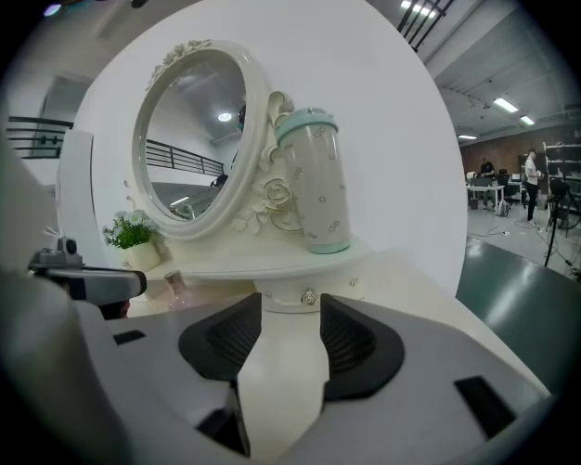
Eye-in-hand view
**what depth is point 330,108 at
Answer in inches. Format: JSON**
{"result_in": 9.3}

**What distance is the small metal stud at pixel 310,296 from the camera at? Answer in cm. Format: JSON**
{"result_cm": 19.1}

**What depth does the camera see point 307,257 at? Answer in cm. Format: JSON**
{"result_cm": 19.3}

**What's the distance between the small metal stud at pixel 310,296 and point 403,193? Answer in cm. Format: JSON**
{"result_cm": 30.3}

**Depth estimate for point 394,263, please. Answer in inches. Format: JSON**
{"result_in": 11.6}

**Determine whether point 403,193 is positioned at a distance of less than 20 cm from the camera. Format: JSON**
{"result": false}

